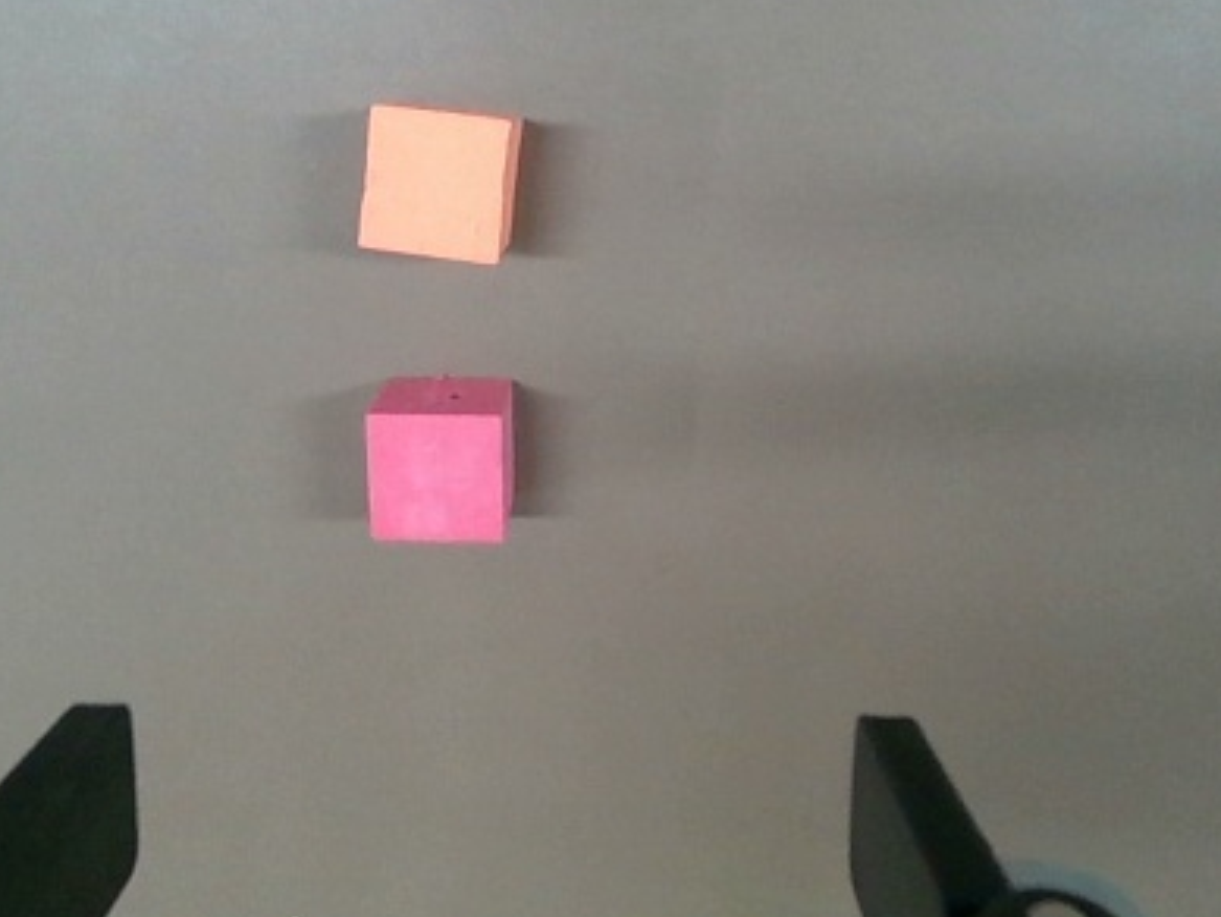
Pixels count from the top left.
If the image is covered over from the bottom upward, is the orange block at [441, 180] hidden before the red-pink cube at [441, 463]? no
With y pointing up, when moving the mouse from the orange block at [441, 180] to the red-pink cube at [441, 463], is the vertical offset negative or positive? negative
